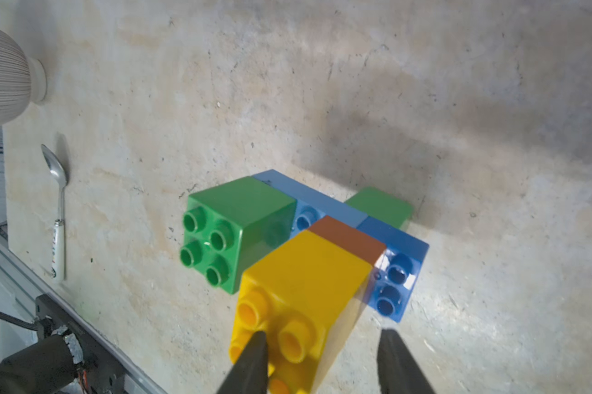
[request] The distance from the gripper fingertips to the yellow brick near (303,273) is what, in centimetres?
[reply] 2.0
